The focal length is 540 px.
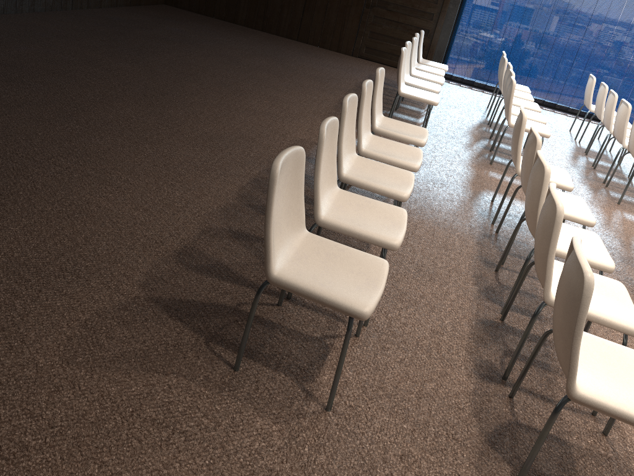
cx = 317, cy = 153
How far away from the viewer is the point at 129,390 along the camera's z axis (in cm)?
205

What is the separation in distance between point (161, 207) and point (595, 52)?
822cm

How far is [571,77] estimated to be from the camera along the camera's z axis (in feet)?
30.3

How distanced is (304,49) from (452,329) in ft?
23.8

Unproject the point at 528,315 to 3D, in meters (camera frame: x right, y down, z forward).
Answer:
(1.23, 0.94, 3.16)

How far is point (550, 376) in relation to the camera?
268 centimetres

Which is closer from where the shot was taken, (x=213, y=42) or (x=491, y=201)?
(x=491, y=201)

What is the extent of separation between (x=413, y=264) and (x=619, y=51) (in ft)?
24.5

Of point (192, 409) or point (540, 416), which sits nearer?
point (192, 409)

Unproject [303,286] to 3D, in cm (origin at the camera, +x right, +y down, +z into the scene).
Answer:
(-5, 51, 210)

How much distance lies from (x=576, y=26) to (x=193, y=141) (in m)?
7.26

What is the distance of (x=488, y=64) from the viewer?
9547mm

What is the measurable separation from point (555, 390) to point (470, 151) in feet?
11.9

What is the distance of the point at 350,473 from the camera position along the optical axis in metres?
1.93

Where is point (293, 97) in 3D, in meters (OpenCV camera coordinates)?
(-0.28, -0.67, 6.40)

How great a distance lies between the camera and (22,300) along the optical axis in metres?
2.35

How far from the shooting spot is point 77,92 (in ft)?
16.1

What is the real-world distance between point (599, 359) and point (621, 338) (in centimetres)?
126

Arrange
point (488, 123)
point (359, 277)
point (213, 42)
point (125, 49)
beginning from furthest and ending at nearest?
point (213, 42) > point (488, 123) > point (125, 49) > point (359, 277)

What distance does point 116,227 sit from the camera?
9.99 ft

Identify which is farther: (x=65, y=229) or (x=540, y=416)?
(x=65, y=229)

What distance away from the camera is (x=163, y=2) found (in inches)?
417

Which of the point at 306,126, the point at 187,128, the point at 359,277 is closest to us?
the point at 359,277
